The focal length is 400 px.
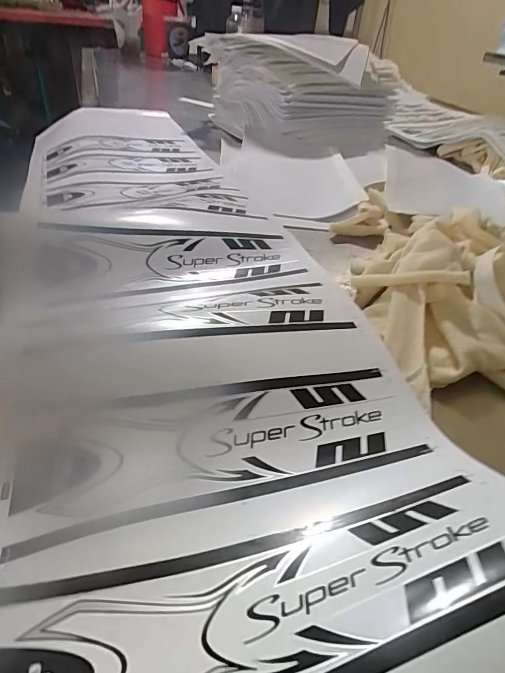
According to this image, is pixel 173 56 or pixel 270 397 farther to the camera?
pixel 173 56

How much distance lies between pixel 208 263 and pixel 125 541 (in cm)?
29.9

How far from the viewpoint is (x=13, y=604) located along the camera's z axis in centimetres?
20.1

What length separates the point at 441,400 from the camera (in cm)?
34.4

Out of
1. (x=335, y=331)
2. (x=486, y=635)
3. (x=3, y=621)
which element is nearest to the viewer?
(x=486, y=635)

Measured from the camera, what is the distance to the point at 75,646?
18.8 cm

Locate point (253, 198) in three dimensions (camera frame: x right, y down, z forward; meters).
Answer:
(0.003, -0.276, 0.811)

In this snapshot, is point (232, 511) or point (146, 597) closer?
point (146, 597)

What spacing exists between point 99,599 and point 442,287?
1.184 ft

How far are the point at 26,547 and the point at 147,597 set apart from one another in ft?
0.245

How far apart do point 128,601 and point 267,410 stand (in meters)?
0.142

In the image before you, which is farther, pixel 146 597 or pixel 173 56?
pixel 173 56

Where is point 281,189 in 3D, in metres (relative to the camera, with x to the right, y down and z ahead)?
(0.057, -0.291, 0.799)

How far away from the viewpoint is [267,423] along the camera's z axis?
29.1 cm

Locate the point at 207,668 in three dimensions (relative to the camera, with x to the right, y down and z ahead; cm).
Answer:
(-2.0, 14.6, 17.7)

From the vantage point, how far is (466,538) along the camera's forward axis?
203 millimetres

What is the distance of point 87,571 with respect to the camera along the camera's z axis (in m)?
0.214

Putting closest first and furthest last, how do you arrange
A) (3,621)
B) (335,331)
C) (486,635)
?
1. (486,635)
2. (3,621)
3. (335,331)

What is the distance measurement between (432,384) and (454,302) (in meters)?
0.089

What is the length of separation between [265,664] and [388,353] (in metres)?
0.242

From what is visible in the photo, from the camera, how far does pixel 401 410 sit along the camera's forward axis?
31.1 centimetres

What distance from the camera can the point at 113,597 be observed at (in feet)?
0.674

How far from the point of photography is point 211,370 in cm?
30.7
